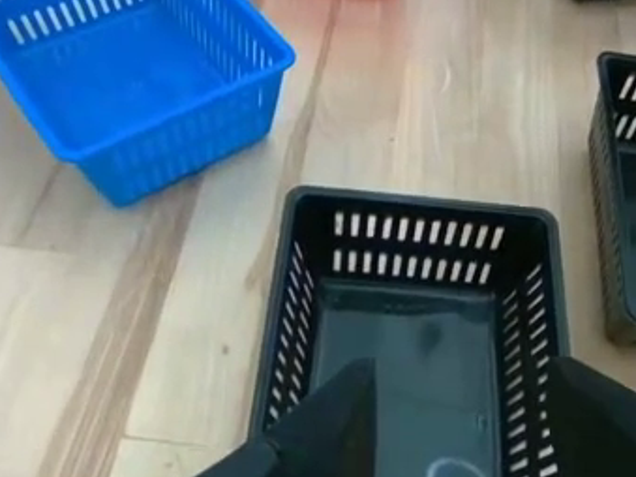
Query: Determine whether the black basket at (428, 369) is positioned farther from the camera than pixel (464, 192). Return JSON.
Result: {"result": false}
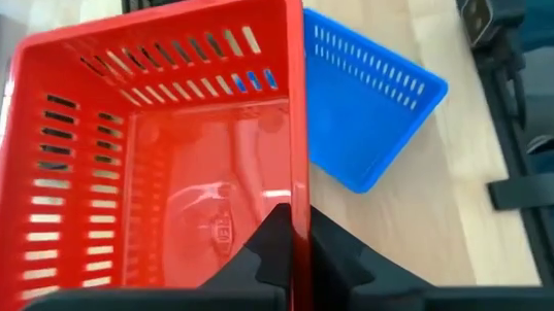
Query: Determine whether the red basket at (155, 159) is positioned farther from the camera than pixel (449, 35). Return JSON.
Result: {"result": false}
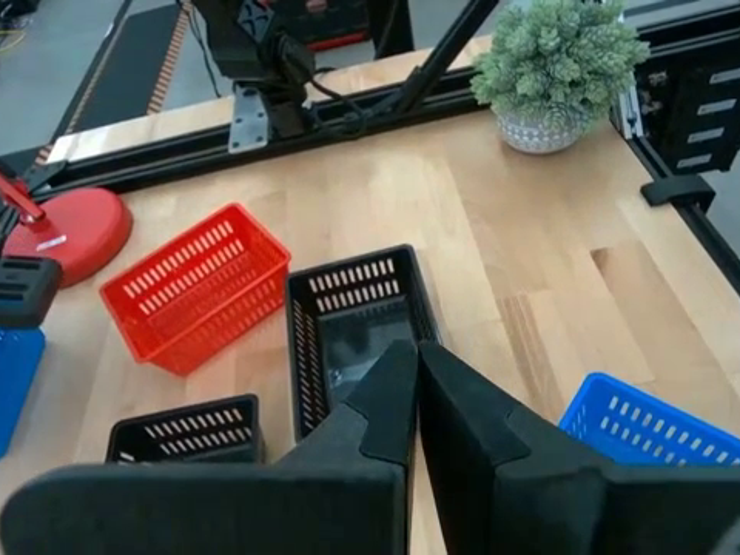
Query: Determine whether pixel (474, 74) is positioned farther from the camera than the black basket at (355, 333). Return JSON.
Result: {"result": true}
